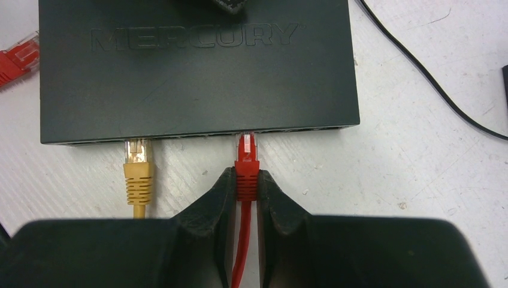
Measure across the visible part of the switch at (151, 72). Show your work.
Real size ≈ 15.8 cm
Edges: (39, 72), (354, 72)
Apparent size = 354 - 39 = 315 px
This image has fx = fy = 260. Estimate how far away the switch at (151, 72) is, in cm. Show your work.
Depth = focal length · real size / apparent size = 260 · 15.8 / 315 = 13.0 cm
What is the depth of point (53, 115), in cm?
12.6
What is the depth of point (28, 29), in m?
0.15
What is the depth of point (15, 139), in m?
0.14
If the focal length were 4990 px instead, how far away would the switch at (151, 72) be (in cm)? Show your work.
Depth = focal length · real size / apparent size = 4990 · 15.8 / 315 = 250.3 cm
